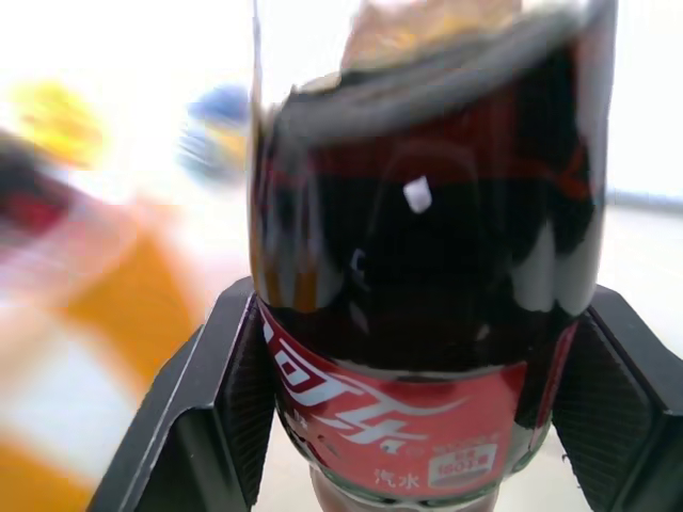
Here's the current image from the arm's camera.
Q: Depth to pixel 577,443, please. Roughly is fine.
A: About 3 inches.
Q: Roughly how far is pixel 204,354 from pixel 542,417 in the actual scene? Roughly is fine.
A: About 2 inches.
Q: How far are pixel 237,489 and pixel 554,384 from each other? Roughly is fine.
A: About 2 inches.
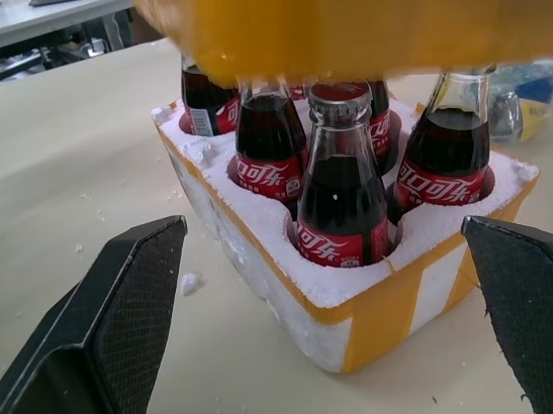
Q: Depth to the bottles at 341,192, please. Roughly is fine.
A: About 7 inches.
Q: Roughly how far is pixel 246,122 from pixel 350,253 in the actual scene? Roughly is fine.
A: About 4 inches.
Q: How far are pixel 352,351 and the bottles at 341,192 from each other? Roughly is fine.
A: About 4 inches.
